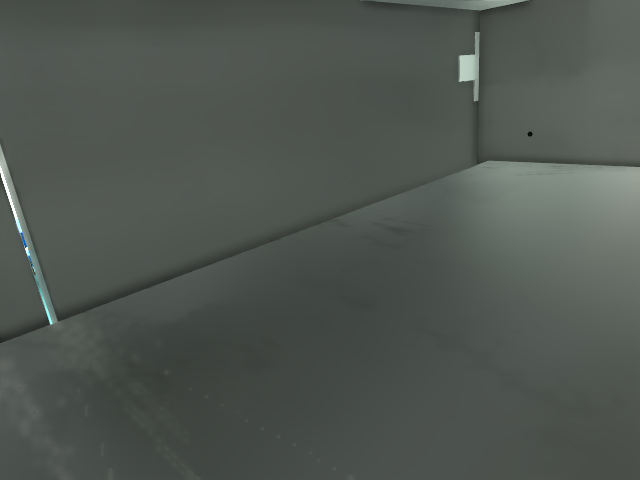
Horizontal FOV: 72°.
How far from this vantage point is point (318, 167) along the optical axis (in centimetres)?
29.2

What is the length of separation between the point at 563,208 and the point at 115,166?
0.807ft

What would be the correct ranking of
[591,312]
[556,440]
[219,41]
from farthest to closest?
[219,41] > [591,312] > [556,440]

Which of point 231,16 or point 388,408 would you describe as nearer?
point 388,408

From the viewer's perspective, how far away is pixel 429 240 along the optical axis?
0.763ft

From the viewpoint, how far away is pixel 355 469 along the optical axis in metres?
0.098

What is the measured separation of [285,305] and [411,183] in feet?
0.737

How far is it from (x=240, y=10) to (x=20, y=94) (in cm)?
11.6

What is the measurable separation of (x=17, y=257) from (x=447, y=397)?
17.5 centimetres

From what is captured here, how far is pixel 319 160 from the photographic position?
292 millimetres

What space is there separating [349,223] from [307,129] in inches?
2.58

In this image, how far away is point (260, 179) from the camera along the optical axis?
26.1 cm

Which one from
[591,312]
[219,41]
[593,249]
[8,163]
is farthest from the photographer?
[219,41]

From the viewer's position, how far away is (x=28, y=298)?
0.188m

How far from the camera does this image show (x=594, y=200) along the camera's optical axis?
0.271 m

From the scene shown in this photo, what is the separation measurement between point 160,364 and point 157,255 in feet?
0.298

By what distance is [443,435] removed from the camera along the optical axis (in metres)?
0.105

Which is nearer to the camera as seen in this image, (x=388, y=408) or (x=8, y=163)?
(x=388, y=408)

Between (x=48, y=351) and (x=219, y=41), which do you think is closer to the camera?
(x=48, y=351)

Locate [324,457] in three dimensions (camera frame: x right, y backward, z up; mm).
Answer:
(1, -102, -50)

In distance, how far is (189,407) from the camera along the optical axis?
0.406 ft

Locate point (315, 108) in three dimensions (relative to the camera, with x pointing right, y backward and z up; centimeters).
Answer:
(-0.3, -28.2, 8.4)

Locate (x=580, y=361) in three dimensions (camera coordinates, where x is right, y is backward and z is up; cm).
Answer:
(7.4, -12.6, -3.5)
